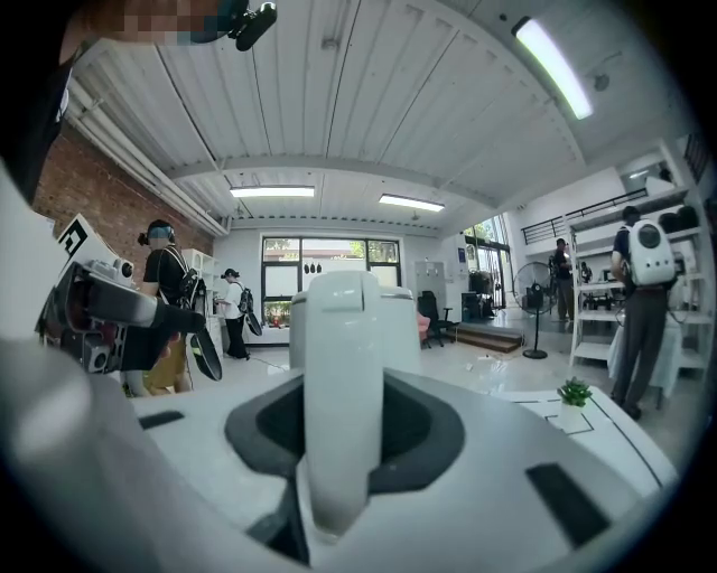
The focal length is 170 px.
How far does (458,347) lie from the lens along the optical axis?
2.712 m

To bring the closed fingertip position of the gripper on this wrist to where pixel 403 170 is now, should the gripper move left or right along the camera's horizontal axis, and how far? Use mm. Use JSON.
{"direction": "right", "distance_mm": 791}

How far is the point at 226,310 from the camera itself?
2458mm

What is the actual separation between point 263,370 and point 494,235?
6.767m

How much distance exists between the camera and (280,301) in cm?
390.4

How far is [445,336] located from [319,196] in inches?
156.01

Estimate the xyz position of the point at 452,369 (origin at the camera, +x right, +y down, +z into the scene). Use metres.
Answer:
(1.354, 1.114, 1.917)

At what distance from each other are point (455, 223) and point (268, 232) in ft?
14.877

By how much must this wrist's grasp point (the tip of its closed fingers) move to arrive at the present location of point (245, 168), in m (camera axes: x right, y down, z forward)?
(-1.306, -1.544, 1.576)

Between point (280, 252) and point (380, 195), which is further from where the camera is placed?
point (280, 252)

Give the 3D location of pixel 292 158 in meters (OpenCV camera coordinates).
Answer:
(-0.731, -1.643, 1.809)

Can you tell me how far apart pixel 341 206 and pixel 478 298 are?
14.189 ft

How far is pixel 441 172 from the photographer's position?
2.112 meters

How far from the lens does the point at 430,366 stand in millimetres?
2133

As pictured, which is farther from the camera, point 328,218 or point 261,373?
point 328,218

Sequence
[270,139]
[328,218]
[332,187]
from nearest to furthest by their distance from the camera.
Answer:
[270,139] → [332,187] → [328,218]

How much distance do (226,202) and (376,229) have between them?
129.82 inches

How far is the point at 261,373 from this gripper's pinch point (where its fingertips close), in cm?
262.3

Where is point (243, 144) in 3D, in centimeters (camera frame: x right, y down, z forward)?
(-127.5, -169.9, 147.3)

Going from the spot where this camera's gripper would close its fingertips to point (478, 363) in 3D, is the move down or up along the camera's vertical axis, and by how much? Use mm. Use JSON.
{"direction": "down", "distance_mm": 1041}

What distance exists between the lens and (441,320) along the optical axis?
131.42 inches

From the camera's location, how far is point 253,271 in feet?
11.722

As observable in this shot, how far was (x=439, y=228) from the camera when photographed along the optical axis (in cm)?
424.2

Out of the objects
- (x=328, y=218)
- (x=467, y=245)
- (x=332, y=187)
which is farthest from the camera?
(x=467, y=245)

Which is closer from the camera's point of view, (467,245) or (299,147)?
(299,147)

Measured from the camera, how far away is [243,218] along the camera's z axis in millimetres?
3379

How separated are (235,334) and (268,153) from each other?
281.0 centimetres
